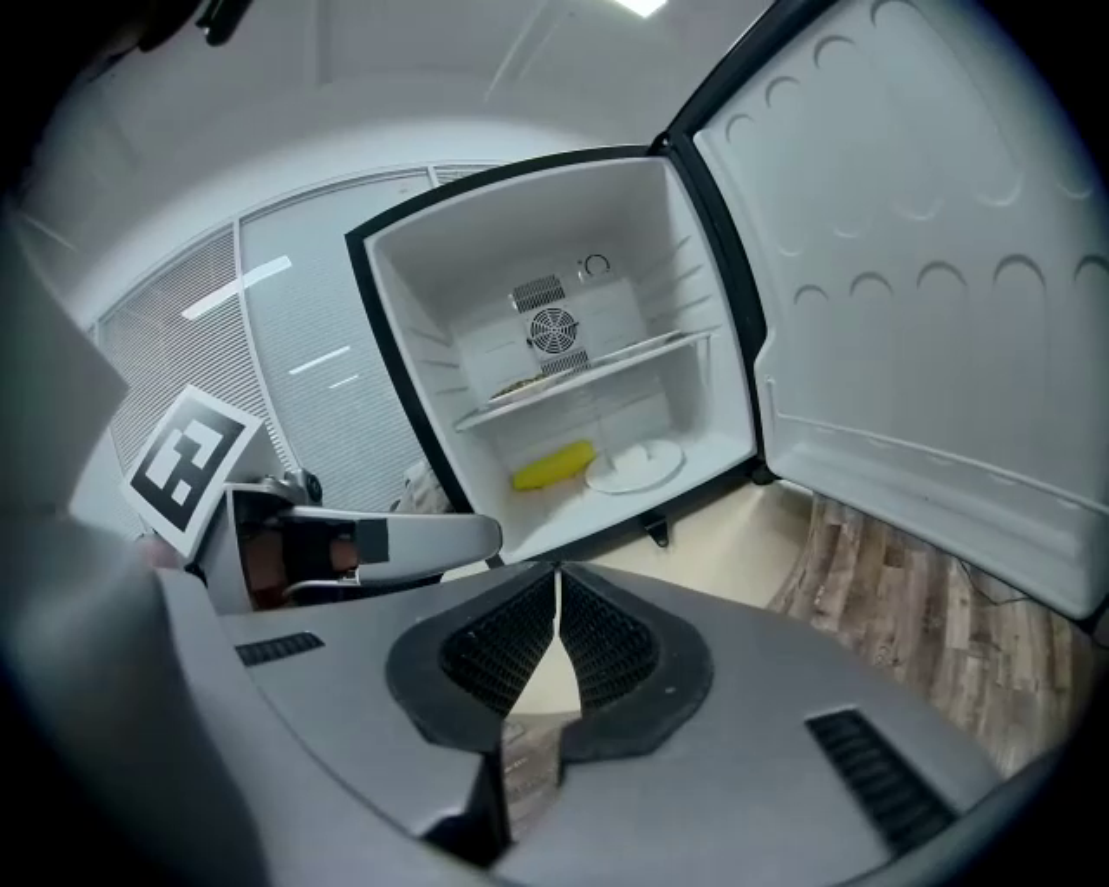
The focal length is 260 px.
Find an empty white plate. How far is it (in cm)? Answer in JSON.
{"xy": [640, 463], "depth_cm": 38.8}
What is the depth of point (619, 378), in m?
0.477
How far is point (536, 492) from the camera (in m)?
0.434
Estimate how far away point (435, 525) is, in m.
0.110
